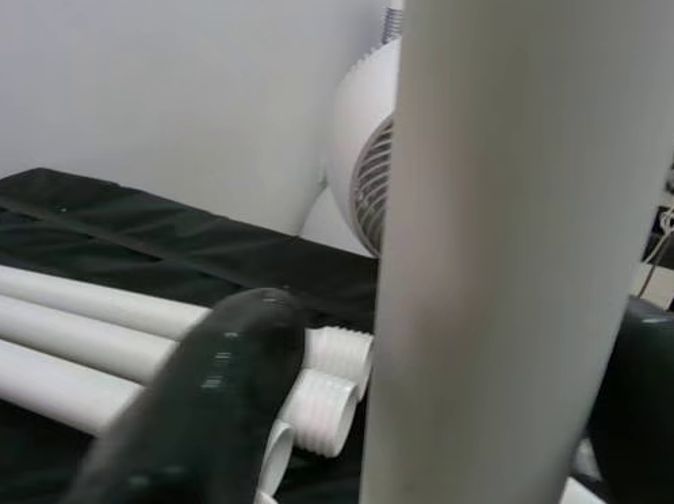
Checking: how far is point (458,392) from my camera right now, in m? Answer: Approximately 0.068 metres.
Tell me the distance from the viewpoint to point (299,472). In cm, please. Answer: 30.5 centimetres from the camera.
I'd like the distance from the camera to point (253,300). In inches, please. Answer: Estimated at 3.6 inches.
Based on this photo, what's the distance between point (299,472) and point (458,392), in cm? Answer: That's roughly 26.2 centimetres.
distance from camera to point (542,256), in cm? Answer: I'd estimate 5.9 centimetres.
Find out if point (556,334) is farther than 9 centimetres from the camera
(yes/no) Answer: no
